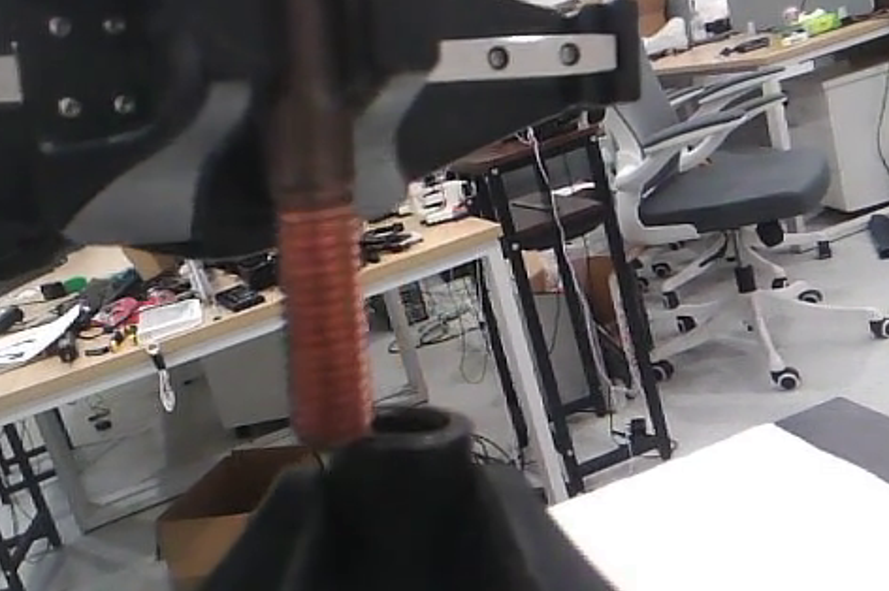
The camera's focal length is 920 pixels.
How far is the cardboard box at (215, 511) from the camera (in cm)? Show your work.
True size: about 37.7 cm
Endpoints: (166, 565), (273, 448)
Size in pixels = sqrt((273 - 166)^2 + (565 - 448)^2) = 159 px
Depth = focal length * true size / size in pixels = 920 * 37.7 / 159 = 218.1 cm
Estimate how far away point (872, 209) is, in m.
3.498
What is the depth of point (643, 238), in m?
2.591
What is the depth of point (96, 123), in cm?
13.4
